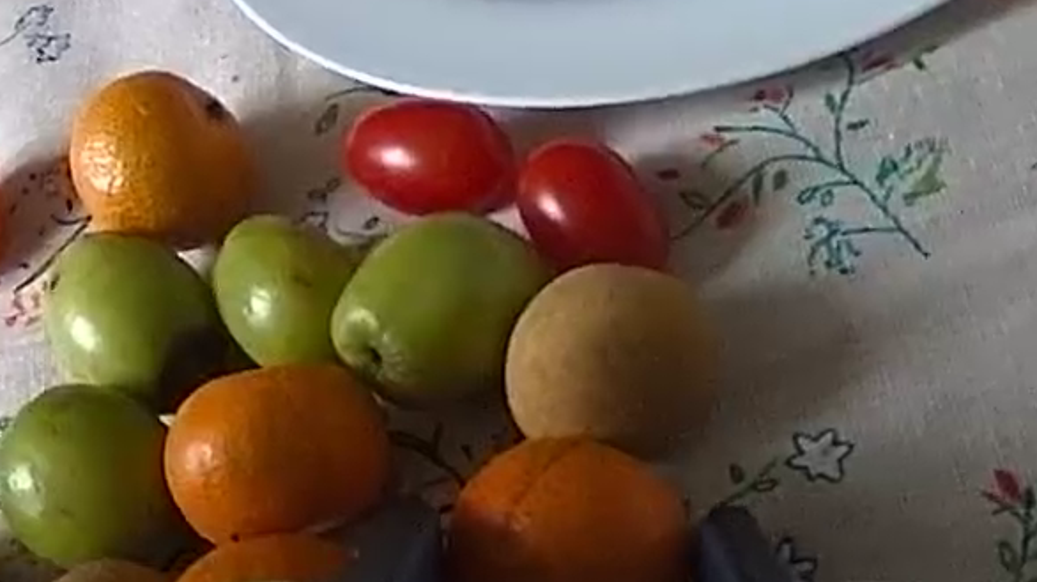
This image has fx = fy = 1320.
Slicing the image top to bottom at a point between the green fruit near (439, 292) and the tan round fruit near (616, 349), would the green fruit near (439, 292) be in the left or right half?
Left.

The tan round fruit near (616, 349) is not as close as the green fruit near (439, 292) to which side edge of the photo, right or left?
Left.

